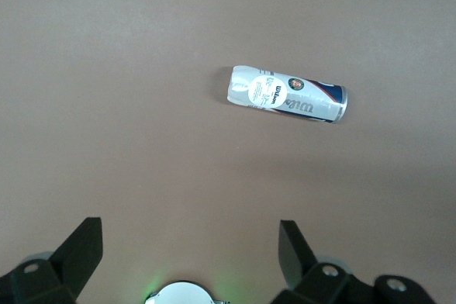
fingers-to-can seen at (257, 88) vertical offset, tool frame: 0.091 meters up
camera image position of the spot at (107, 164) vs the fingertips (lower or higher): Higher
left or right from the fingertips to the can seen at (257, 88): Right
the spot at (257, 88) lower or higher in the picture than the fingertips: Higher
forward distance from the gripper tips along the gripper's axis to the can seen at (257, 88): 0.392 meters
